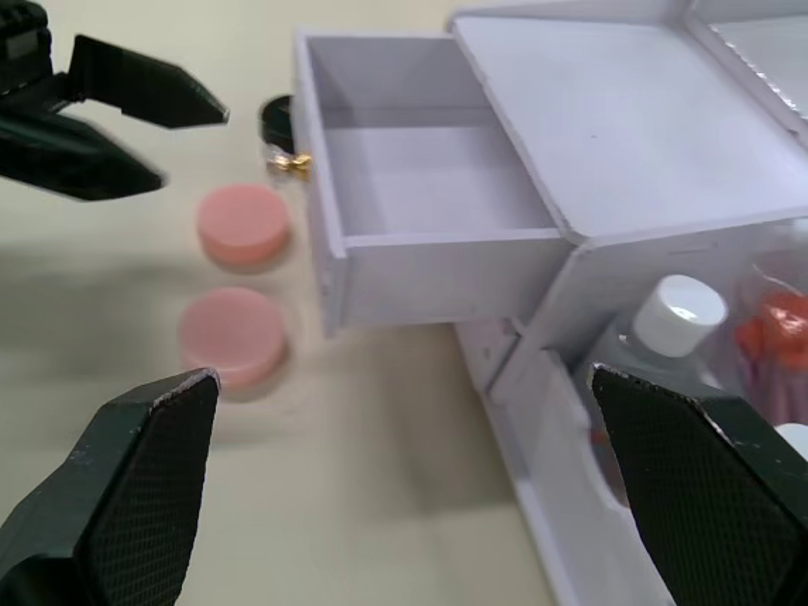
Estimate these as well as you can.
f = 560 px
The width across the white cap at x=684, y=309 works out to 0.028 m.
